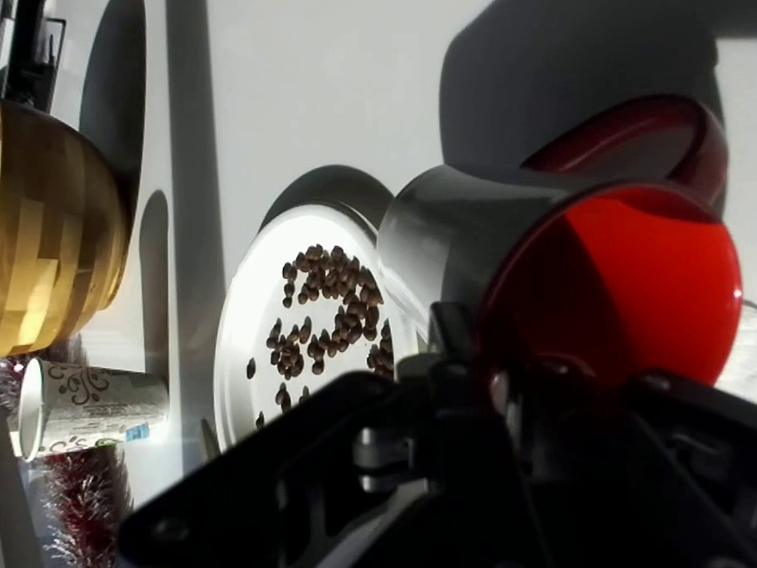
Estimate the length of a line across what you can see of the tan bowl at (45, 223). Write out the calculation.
Real size ≈ 26.0 cm
Opposite edges: (23, 352), (64, 123)
Apparent size = sqrt((64 - 23)^2 + (352 - 123)^2) = 233 px
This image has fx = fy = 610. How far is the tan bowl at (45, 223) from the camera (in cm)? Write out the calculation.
Depth = focal length * real size / apparent size = 610 * 26.0 / 233 = 68.1 cm
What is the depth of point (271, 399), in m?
0.453
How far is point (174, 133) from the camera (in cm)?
66.6
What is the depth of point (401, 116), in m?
0.366
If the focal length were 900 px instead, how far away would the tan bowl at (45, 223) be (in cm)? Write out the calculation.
Depth = focal length * real size / apparent size = 900 * 26.0 / 233 = 100.4 cm
